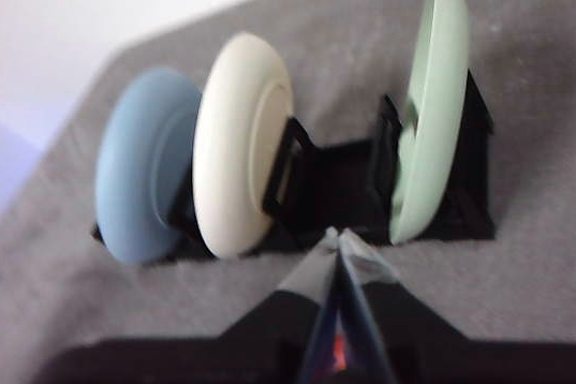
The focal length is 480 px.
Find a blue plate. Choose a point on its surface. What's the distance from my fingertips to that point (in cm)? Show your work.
Where the fingertips would meet: at (339, 245), depth ≈ 13.4 cm
Blue plate: at (146, 148), depth ≈ 43.4 cm
Forward = object depth - fingertip depth = 43.4 - 13.4 = 30.0 cm
Right of the fingertips ≈ -17.3 cm
Down from the fingertips ≈ -2.9 cm
Straight-line distance = √(forward² + right² + down²) = √(30.0² + (-17.3)² + (-2.9)²) = 34.8 cm
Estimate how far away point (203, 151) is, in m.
0.34
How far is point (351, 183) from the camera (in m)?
0.48
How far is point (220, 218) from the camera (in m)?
0.36
